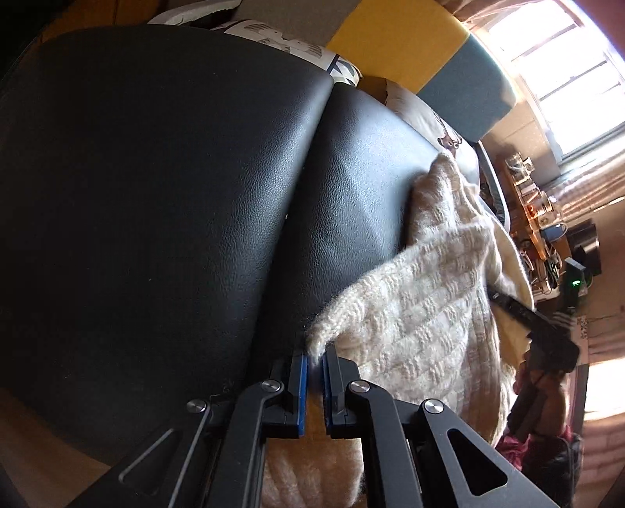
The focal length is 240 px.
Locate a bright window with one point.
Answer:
[566,58]

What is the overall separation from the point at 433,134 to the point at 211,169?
743mm

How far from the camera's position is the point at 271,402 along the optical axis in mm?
80

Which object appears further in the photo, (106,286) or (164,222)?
(164,222)

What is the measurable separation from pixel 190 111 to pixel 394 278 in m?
0.249

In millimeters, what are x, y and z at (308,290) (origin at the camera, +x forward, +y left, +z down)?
(175, 2, 13)

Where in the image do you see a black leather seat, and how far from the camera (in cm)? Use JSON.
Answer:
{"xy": [156, 176], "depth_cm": 15.1}

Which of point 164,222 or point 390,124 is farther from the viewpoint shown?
point 390,124

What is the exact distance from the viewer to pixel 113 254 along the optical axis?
0.123 meters

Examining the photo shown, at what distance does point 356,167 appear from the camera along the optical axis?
239 mm

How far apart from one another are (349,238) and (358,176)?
0.081 metres

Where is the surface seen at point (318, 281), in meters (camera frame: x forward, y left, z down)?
(0.180, -0.005, 0.006)

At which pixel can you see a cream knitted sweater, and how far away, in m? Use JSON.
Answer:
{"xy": [422, 312], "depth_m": 0.191}

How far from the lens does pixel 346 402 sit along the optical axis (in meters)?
0.084

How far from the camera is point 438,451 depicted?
51mm

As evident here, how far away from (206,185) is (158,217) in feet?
0.152

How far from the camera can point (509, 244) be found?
11.29 inches

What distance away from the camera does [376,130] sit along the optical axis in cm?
28.6

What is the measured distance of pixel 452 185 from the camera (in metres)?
0.273

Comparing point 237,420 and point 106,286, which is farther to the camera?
point 106,286
